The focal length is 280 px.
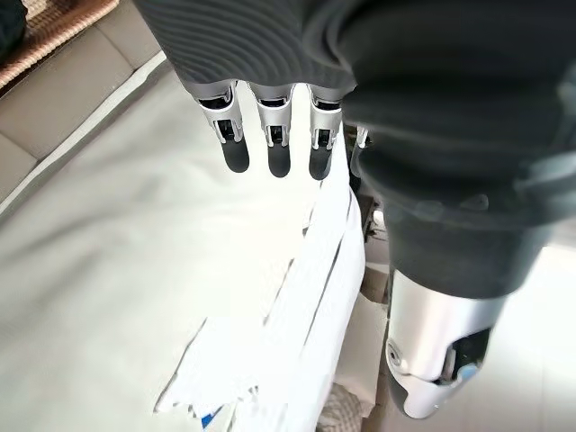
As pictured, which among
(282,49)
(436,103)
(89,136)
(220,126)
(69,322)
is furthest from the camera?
(89,136)

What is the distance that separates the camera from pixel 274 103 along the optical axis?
13.3 centimetres

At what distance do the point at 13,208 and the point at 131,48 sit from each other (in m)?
0.314

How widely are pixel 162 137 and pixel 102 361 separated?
0.314 m

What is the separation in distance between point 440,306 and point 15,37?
1.894 ft

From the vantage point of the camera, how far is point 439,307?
6.3 cm

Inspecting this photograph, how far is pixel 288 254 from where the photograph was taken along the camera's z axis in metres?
0.704

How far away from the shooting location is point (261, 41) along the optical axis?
2.63 inches

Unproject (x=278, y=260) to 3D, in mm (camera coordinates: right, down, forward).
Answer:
(-46, 63, 659)

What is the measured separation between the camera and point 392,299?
0.075 m

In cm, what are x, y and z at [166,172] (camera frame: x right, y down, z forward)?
(-19.2, -8.9, 40.9)

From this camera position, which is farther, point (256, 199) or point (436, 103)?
point (256, 199)

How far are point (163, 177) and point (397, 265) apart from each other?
412 millimetres

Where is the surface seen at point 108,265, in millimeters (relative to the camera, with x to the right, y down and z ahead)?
(-241, 41, 356)

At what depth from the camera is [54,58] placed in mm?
397

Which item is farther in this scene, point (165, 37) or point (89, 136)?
point (89, 136)

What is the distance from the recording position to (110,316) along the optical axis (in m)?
0.350

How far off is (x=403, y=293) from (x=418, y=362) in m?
0.020

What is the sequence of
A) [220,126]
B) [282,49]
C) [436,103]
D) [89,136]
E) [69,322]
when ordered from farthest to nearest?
1. [89,136]
2. [69,322]
3. [220,126]
4. [282,49]
5. [436,103]

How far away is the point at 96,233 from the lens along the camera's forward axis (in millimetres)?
361

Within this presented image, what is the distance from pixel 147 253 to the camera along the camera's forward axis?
1.249 feet

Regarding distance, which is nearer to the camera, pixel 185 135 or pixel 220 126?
pixel 220 126

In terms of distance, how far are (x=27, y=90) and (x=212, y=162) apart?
0.258 metres
